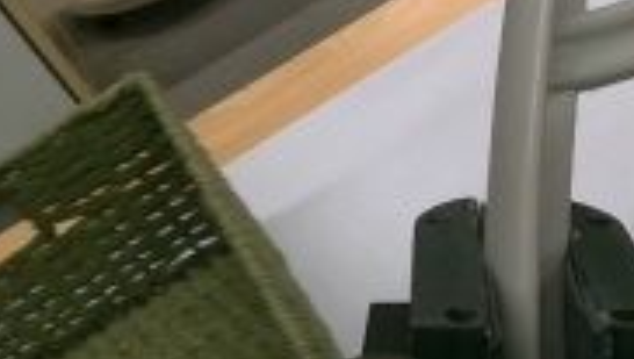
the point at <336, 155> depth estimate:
47.3 centimeters
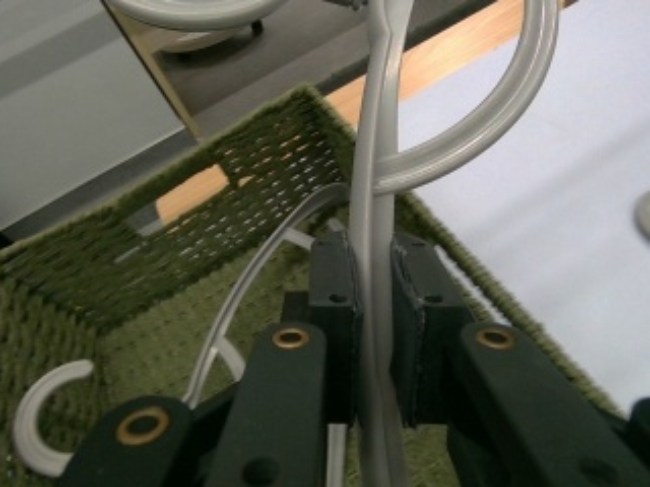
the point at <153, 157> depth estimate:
144.9 centimeters
